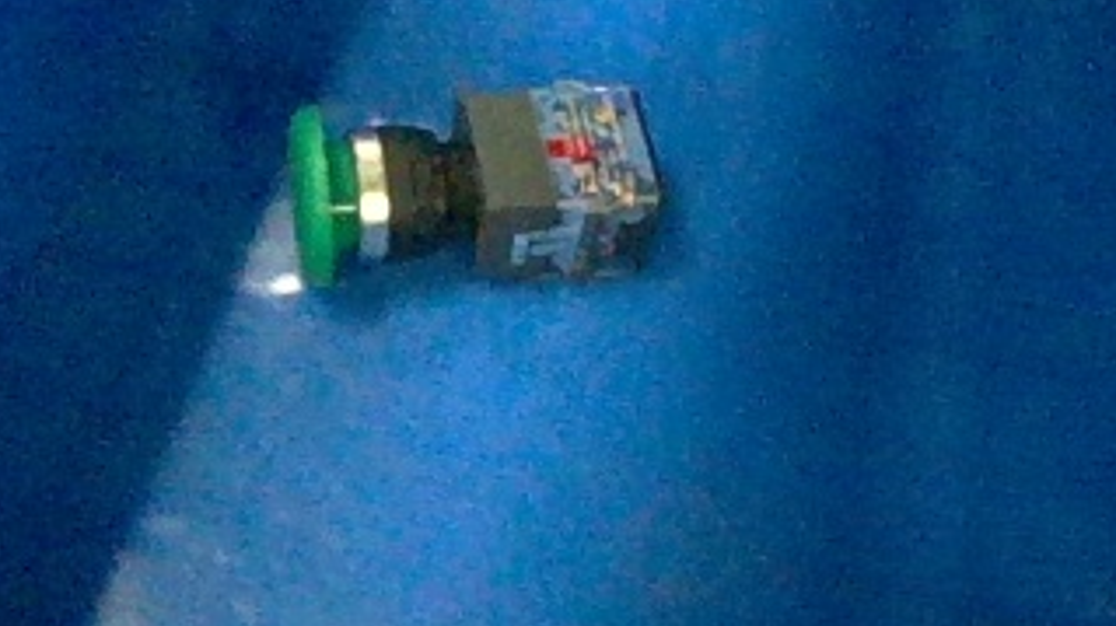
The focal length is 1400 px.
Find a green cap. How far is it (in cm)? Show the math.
Location: (327, 204)
Edges: (315, 109), (333, 283)
Size in pixels = √((333 - 315)² + (283 - 109)²) = 175 px
Real size ≈ 3.9 cm
Distance from the camera = focal length × real size / size in pixels = 1400 × 3.9 / 175 = 31.2 cm
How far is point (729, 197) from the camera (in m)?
0.363
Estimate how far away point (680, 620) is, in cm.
30.1
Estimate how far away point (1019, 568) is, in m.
0.323
